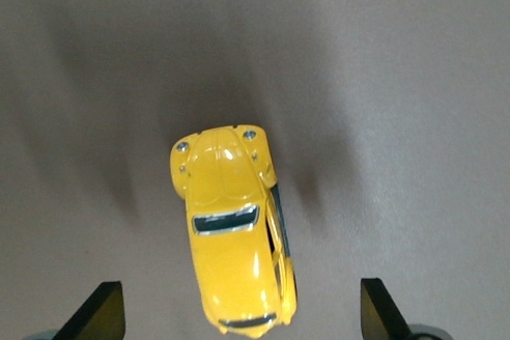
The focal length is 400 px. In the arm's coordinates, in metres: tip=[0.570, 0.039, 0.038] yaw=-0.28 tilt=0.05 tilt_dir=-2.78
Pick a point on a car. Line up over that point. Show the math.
Car: at (232, 230)
Where the gripper would land: (243, 282)
Offset right in the image ≈ -0.003 m
Offset up in the image ≈ 0.022 m
Image right, in the arm's axes = (cos(yaw), sin(yaw)) = (cos(-0.28), sin(-0.28)) = (0.961, -0.276)
Image up, in the arm's axes = (-sin(yaw), cos(yaw)) = (0.276, 0.961)
Move = offset right × image right + offset up × image up = -0.003 × (0.961, -0.276) + 0.022 × (0.276, 0.961) = (0.003, 0.022) m
Goal = tip + move = (0.570, 0.039) + (0.003, 0.022) = (0.573, 0.061) m
Length of the move = √(0.003² + 0.022²) = 0.022 m
Lined up already (within 0.02 m)? 0.022 ≥ 0.02, so no
